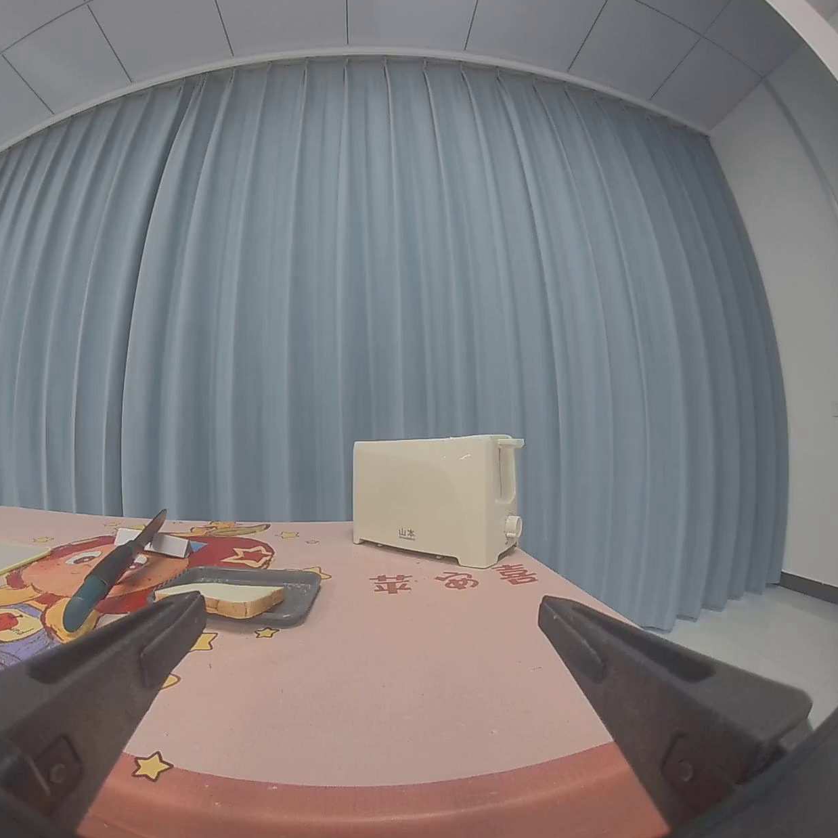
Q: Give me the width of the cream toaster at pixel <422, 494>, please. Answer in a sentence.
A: I'd estimate 148 mm.
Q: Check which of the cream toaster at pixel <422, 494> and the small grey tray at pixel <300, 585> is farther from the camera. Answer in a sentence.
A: The cream toaster sits farther back.
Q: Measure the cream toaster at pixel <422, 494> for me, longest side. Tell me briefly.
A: Maybe 231 mm.
